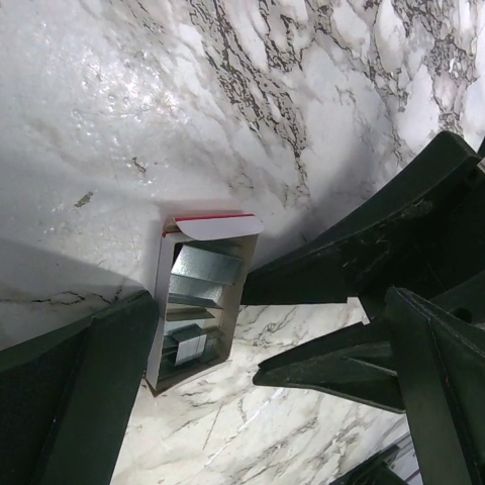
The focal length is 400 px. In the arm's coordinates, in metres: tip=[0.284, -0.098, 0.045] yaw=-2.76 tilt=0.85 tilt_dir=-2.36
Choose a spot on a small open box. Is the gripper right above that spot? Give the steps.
Small open box: at (214, 226)
Going straight down, the gripper lands at: (213, 261)
Gap right in the image ≈ -0.005 m
Gap up in the image ≈ 0.023 m
Image right, in the arm's axes = (cos(yaw), sin(yaw)) = (cos(-2.76), sin(-2.76)) = (-0.928, -0.372)
Image up, in the arm's axes = (-sin(yaw), cos(yaw)) = (0.372, -0.928)
Move = gap right * image right + gap up * image up = -0.005 * (-0.928, -0.372) + 0.023 * (0.372, -0.928) = (0.013, -0.019) m
New position = tip + move = (0.284, -0.098) + (0.013, -0.019) = (0.297, -0.117) m
Length of the move = sqrt(0.013^2 + (-0.019)^2) = 0.023 m
Lined up (within 0.02 m)? 0.023 >= 0.02, so no
